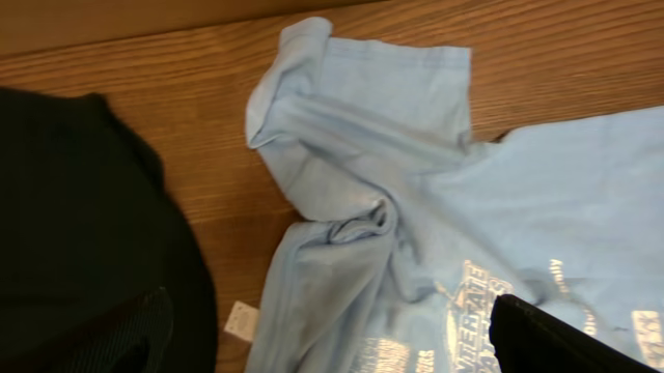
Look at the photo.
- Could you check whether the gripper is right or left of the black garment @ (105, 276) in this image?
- right
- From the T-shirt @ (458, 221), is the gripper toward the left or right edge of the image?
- left
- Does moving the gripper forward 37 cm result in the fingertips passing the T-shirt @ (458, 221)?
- yes
